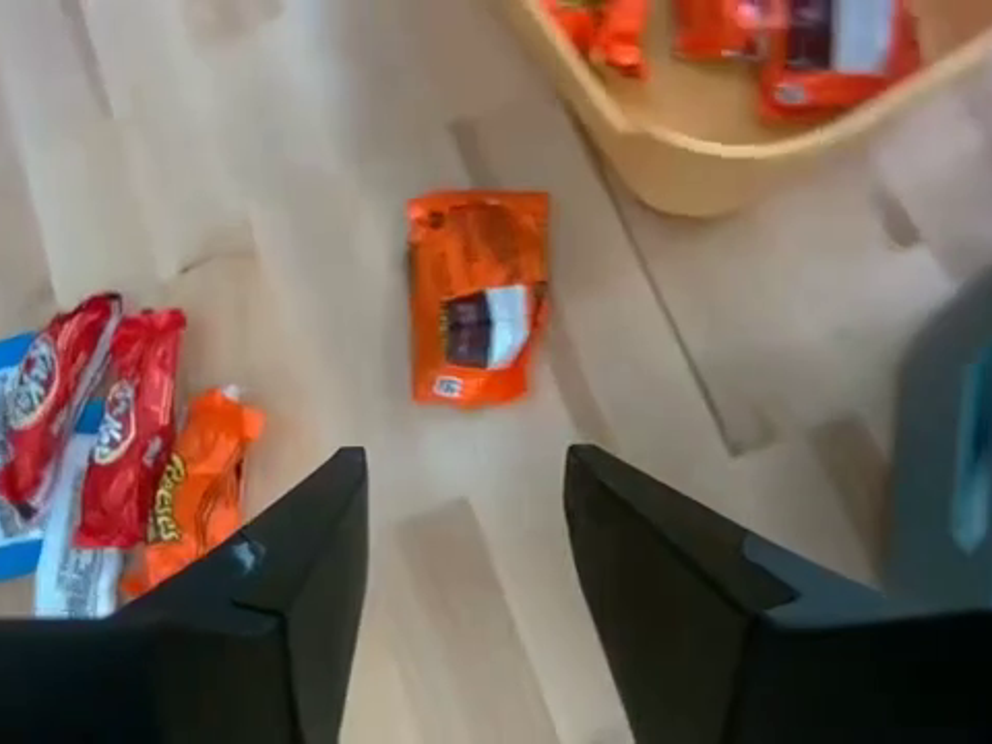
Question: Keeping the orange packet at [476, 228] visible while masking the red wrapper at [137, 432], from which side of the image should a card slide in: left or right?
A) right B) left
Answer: B) left

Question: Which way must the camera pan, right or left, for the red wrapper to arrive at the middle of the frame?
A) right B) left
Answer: B) left

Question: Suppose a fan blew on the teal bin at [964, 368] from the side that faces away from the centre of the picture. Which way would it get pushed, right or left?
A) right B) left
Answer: B) left

